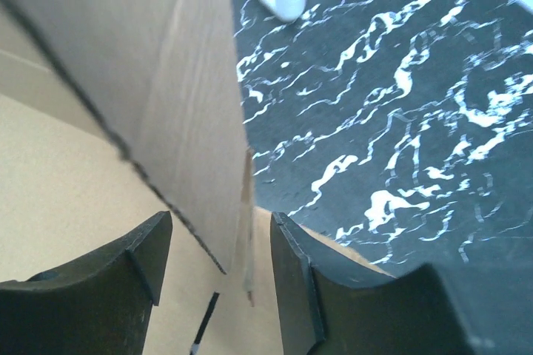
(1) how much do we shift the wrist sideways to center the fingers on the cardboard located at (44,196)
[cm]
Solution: Left 15.6 cm.
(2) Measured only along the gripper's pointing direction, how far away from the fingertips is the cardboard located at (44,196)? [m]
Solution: 0.086 m.
